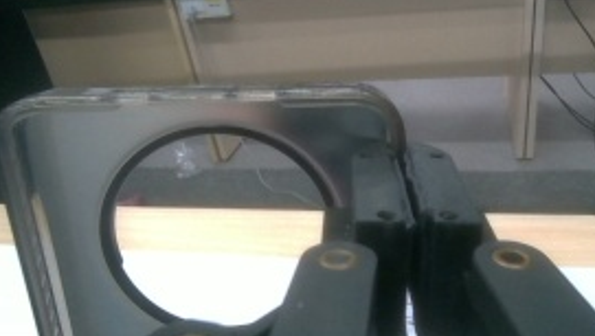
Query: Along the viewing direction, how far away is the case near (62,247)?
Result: 14.8cm, roughly.
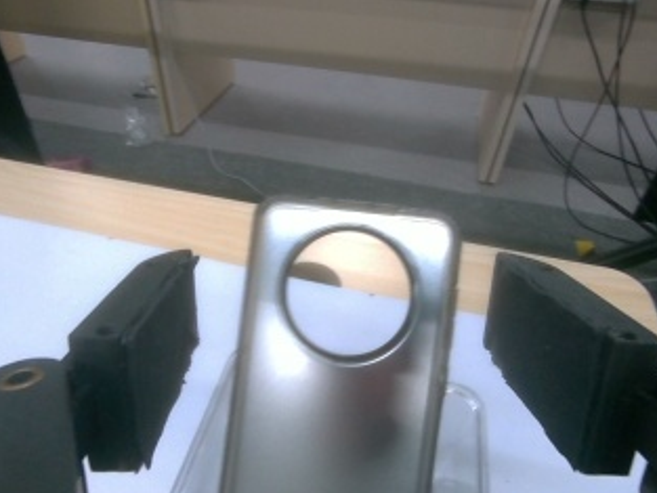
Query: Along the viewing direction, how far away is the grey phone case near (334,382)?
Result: 17.7cm, roughly.
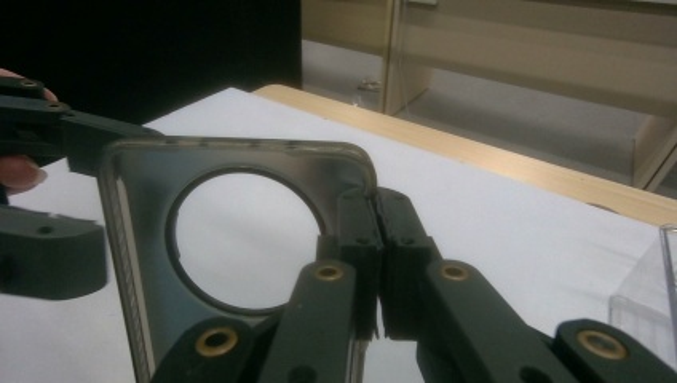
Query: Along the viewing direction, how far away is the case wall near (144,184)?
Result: 13.0cm, roughly.
